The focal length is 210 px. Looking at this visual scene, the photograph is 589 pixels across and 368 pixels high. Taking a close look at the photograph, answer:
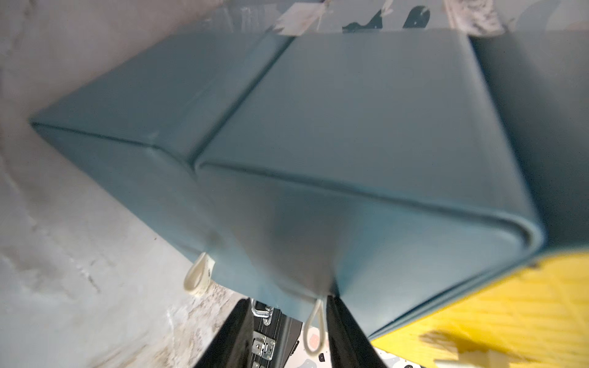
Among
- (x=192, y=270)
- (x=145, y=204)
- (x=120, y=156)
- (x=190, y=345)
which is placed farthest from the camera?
(x=190, y=345)

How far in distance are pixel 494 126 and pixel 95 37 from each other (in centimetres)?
14.4

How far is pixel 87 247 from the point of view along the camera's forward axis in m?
0.101

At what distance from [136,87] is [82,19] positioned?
41mm

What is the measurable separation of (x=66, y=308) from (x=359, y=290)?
0.134 metres

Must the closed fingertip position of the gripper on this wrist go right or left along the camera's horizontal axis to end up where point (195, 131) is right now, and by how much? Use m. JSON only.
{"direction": "left", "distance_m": 0.027}

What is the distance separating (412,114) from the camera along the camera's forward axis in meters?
0.051

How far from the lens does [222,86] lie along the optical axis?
2.67 inches

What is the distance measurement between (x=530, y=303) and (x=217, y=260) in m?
0.127

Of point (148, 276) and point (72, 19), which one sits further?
point (148, 276)

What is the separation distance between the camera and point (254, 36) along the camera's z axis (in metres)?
0.090

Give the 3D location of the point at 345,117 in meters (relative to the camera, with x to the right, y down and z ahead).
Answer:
(0.014, -0.018, 0.053)

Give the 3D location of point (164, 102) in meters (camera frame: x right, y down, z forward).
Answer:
(-0.040, -0.027, 0.066)

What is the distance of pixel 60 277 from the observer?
0.305ft

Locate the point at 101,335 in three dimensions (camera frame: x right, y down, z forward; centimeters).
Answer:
(-10.6, 7.6, 11.5)

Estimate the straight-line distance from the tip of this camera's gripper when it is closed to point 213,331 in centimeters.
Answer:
18.2

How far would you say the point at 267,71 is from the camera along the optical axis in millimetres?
76

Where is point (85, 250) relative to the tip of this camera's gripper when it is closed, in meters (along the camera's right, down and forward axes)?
(-0.100, -0.024, 0.005)

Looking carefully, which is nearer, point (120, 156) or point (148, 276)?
point (120, 156)

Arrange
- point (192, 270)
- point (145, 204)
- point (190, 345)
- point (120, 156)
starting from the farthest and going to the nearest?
point (190, 345)
point (192, 270)
point (145, 204)
point (120, 156)

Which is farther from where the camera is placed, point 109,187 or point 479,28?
point 109,187

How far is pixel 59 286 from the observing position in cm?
9.3

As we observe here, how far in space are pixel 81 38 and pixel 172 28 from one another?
0.048 m

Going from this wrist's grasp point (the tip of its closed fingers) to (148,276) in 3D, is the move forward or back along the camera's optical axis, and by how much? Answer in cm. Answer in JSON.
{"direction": "forward", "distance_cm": 4.1}

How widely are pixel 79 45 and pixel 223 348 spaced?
0.123 m

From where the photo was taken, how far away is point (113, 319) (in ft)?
0.393

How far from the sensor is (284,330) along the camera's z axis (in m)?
0.317
